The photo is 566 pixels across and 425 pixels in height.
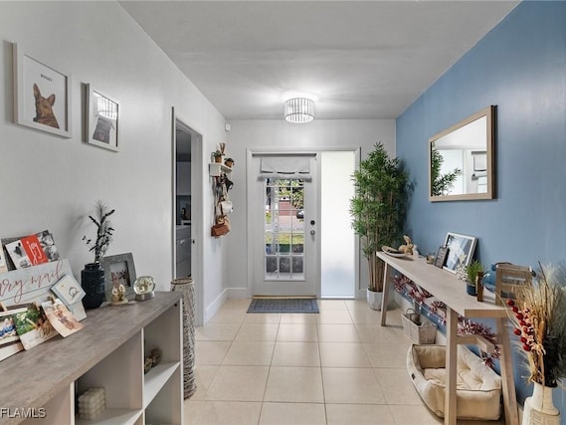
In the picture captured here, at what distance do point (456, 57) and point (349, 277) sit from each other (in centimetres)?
303

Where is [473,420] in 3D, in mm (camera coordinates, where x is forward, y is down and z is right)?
(1794, 1251, 1152)

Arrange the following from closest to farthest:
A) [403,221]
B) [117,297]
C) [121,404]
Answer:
[121,404] < [117,297] < [403,221]

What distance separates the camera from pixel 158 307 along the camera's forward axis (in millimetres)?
1525

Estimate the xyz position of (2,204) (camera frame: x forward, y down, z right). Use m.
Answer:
(1.13, -0.03, -0.99)

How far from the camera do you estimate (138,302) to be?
1.61 metres

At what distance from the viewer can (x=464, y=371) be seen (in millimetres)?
2184

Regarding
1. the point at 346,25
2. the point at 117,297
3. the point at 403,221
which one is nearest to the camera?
the point at 117,297

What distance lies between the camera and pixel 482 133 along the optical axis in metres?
2.10

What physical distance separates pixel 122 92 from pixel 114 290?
3.76 feet

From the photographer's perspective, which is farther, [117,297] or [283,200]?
[283,200]

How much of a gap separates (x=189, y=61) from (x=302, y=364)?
8.67ft

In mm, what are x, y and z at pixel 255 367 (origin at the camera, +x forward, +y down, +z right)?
(2451, 1237, -217)

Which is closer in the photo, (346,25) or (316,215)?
(346,25)

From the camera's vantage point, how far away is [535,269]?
1641 millimetres

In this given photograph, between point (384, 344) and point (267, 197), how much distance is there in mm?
2463

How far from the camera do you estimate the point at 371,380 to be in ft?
7.35

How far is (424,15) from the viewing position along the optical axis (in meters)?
1.87

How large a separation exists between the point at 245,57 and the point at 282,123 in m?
1.81

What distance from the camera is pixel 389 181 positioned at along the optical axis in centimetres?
370

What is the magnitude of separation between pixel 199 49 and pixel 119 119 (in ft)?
3.03

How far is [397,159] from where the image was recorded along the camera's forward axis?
13.0ft
